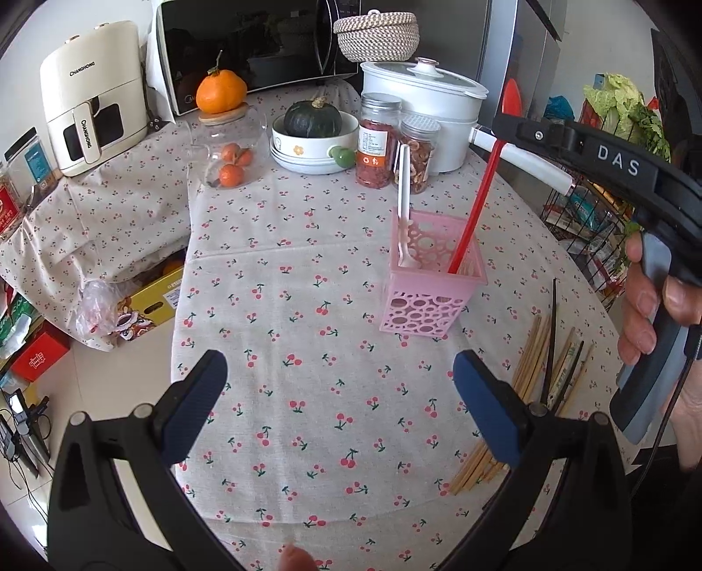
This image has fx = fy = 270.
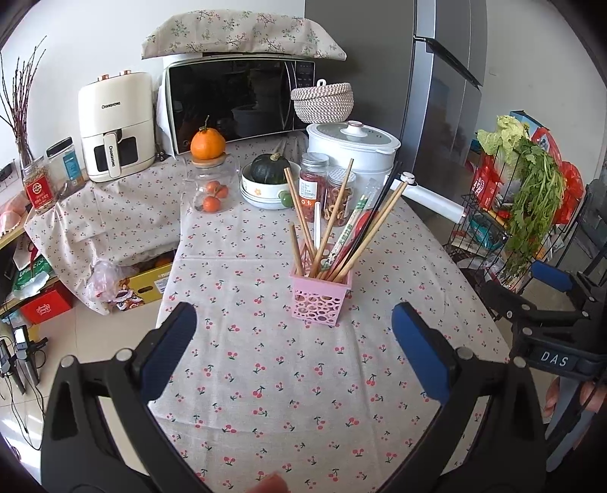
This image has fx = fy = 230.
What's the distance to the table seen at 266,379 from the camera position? Close to 26.4 centimetres.
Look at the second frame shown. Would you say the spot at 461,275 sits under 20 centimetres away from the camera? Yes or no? No.
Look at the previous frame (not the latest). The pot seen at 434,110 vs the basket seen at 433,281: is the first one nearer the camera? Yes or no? No.
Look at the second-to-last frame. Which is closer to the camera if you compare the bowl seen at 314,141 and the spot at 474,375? Closer: the spot at 474,375
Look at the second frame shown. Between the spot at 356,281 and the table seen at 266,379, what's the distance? About 23.1 centimetres apart.
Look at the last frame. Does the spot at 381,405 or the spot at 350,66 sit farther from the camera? Farther: the spot at 350,66
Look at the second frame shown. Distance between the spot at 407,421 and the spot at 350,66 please Somewhere around 98.6 centimetres.
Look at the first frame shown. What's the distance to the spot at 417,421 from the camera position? I'd estimate 20.8 centimetres.
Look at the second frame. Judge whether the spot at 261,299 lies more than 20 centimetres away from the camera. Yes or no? Yes.
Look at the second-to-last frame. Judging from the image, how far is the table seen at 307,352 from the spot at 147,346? Around 56.0 centimetres.
